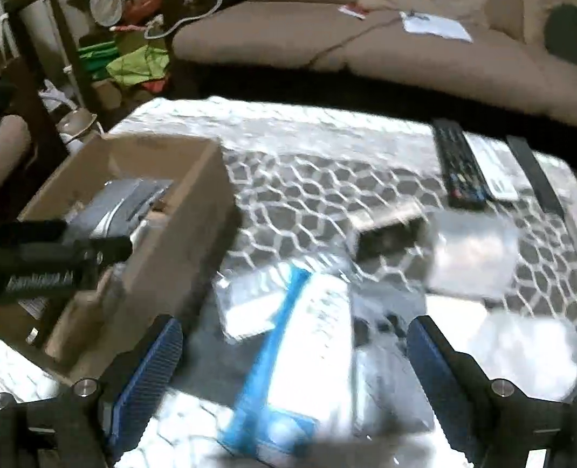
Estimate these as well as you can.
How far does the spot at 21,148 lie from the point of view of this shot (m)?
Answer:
The depth is 0.699 m.
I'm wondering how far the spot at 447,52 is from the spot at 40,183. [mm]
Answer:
Around 1235 mm.
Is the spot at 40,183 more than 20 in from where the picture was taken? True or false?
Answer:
True
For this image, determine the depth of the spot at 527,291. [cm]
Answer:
Looks like 28.4 cm.
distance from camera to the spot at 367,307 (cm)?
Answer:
The camera is 26.0 cm from the spot at 367,307.
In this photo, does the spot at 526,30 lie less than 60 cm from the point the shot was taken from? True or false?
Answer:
False
